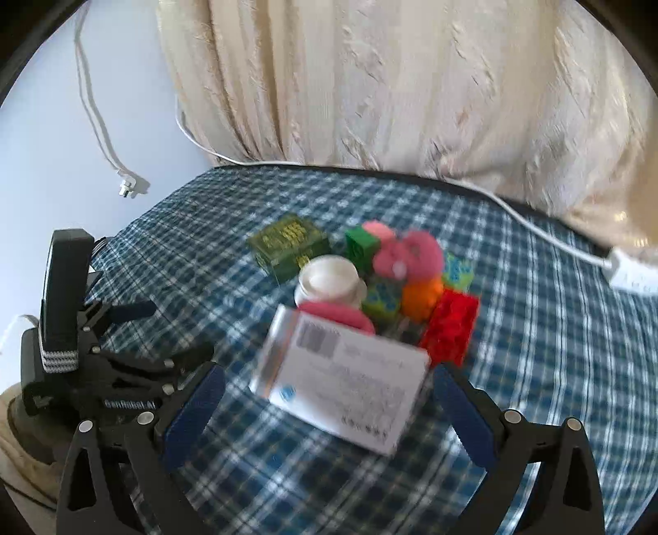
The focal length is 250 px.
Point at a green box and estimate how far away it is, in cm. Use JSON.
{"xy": [286, 244], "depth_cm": 24.6}
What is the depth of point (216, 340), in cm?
21.0
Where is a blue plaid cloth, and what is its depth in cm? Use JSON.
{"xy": [538, 294], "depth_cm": 19.7}
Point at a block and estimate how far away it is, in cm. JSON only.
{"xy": [362, 244], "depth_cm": 23.1}
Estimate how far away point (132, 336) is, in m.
0.23
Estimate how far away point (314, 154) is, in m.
0.48
